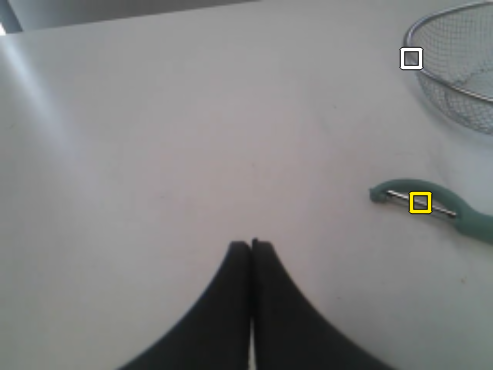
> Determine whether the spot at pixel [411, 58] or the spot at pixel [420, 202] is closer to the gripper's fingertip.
Should be the spot at pixel [420, 202].
